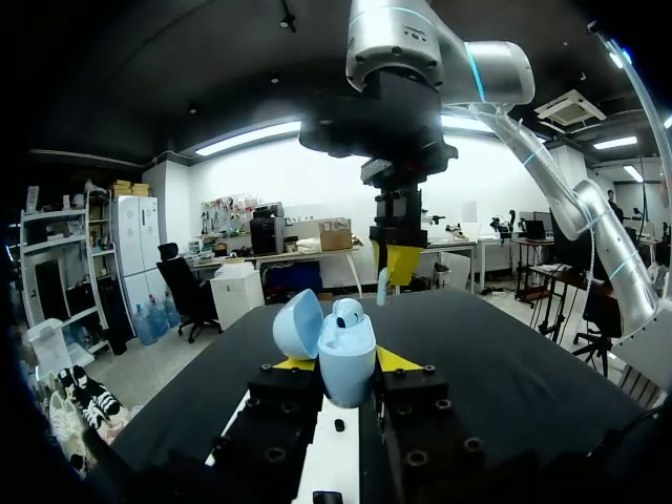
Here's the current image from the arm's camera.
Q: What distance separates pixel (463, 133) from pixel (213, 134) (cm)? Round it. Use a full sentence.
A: Measured point to point, pixel (463, 133) and pixel (213, 134) are 389 cm apart.
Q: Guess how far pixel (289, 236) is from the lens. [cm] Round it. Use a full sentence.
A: From where the picture was taken, pixel (289, 236) is about 280 cm away.
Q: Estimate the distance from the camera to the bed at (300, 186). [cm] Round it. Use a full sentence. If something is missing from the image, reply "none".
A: none
